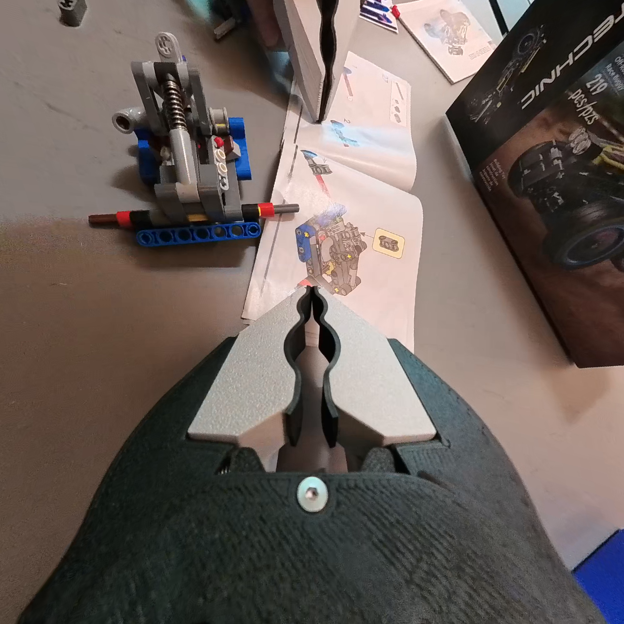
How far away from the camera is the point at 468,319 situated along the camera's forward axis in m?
0.194

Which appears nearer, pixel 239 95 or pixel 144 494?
pixel 144 494

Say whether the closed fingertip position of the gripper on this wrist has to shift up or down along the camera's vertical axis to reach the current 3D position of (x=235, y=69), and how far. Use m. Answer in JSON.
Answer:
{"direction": "up", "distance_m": 0.157}

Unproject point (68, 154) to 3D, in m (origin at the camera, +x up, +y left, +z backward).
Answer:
(0.080, 0.124, -0.133)

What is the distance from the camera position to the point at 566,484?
7.17 inches

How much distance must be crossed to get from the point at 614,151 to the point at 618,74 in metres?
0.041

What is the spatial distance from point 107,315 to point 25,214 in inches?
2.34

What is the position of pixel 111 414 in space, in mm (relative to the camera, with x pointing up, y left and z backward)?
(-44, 85, -111)

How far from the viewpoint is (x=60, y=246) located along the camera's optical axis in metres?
0.122

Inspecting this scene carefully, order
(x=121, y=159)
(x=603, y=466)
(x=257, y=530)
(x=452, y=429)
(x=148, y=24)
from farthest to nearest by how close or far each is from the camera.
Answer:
(x=603, y=466) > (x=148, y=24) > (x=121, y=159) > (x=452, y=429) > (x=257, y=530)

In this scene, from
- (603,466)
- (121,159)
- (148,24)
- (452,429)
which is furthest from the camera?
(603,466)

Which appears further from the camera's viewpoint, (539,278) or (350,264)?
(539,278)

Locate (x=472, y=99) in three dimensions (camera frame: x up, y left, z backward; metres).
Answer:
(0.185, -0.139, -0.228)

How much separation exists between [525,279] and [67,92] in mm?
343

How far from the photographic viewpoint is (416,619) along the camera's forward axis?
0.121 ft

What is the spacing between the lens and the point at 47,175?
0.419 feet

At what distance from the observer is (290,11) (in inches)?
6.05

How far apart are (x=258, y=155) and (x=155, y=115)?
75 millimetres

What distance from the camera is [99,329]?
11.8cm

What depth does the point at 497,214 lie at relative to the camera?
0.230 metres

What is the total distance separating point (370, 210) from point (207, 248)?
0.114 meters

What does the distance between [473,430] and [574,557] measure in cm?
20.9

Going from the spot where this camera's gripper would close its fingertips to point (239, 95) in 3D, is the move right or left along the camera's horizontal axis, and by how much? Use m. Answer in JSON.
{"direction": "left", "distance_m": 0.050}

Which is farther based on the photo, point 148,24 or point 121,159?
point 148,24

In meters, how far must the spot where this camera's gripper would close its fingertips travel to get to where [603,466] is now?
0.261

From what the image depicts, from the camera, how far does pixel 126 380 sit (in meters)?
0.116

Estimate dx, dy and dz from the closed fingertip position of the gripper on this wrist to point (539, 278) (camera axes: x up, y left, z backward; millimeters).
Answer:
(13, -189, -64)
